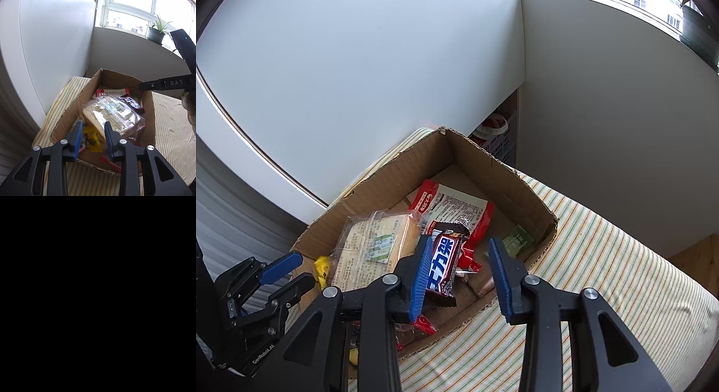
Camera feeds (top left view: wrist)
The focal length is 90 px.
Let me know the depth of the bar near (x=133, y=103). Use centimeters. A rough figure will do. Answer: 21 centimetres
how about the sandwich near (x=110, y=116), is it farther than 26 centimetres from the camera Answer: nope
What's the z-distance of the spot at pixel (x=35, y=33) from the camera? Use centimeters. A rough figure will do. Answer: 10 centimetres
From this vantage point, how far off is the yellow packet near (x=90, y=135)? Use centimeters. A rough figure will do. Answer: 16 centimetres
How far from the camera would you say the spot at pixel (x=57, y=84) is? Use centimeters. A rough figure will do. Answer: 24 centimetres
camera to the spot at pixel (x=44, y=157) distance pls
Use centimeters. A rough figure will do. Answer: 6 centimetres
